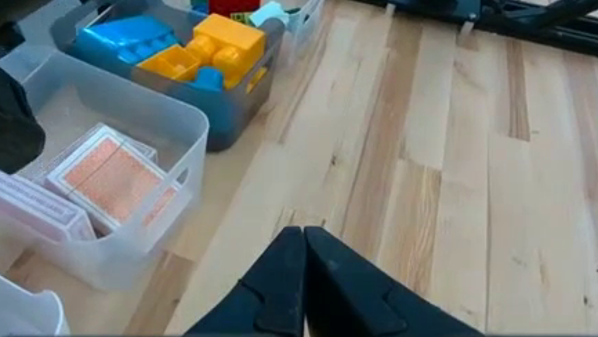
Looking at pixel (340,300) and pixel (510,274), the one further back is pixel (510,274).
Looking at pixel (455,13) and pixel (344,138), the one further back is pixel (455,13).
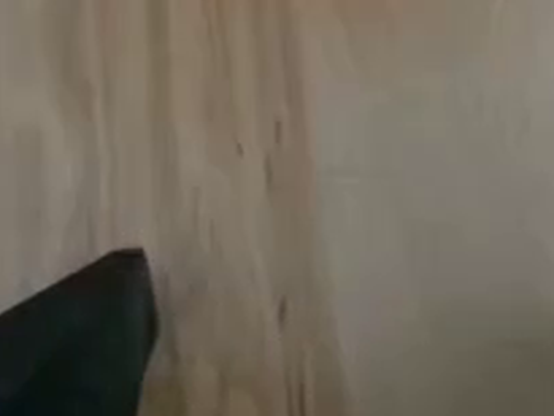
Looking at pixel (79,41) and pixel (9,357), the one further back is pixel (79,41).
